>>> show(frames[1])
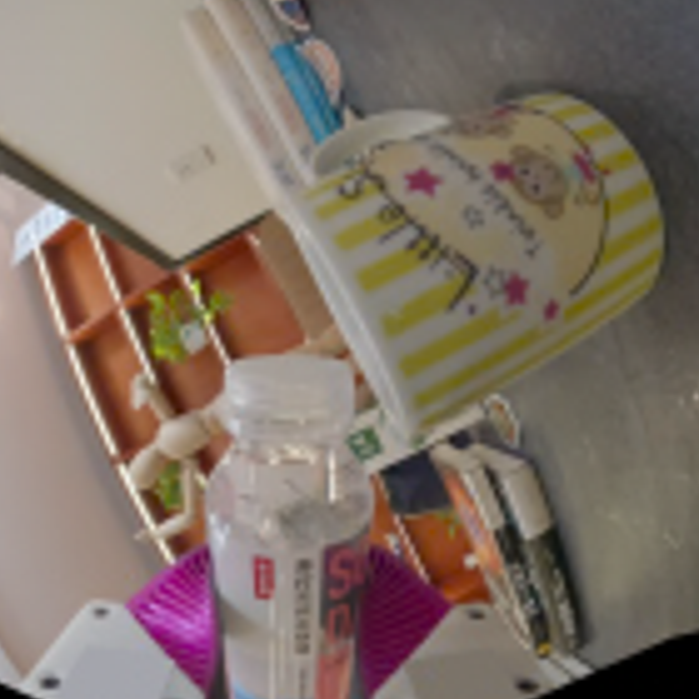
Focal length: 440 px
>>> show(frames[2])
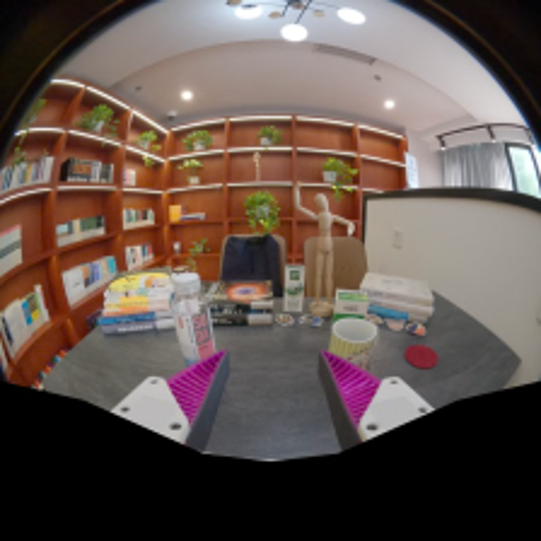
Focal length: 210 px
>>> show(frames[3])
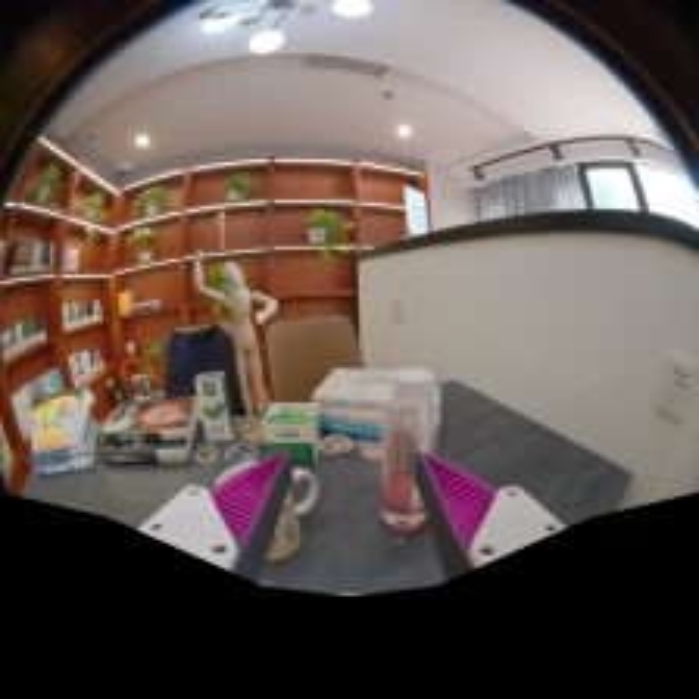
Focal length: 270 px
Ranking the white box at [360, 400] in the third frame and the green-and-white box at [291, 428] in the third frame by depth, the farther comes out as the white box.
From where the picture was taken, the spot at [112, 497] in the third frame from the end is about 2196 mm away.
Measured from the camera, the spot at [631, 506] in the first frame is 176 mm away.
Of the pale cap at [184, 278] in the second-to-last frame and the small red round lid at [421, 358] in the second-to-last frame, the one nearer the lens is the pale cap.
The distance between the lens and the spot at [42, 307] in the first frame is 2333 mm.
